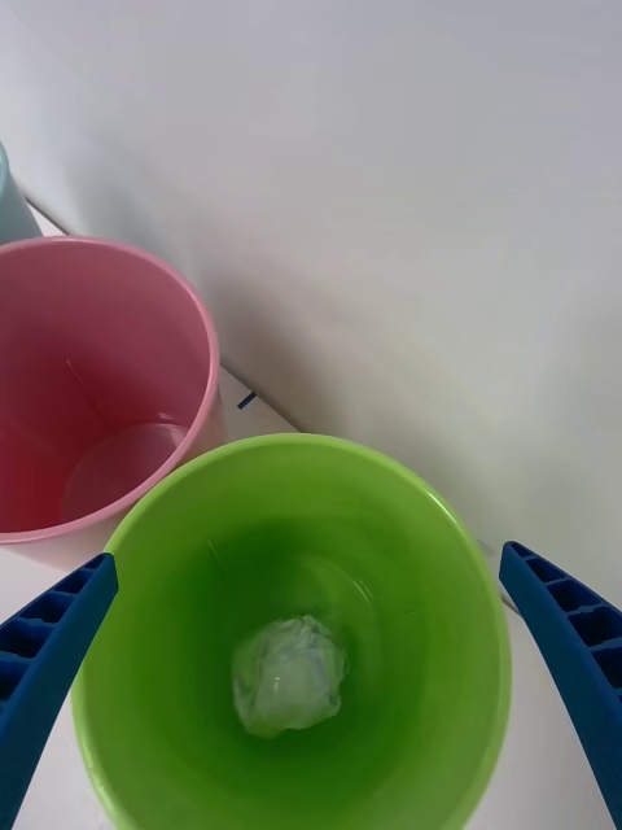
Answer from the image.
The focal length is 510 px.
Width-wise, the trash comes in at 7.7 cm.
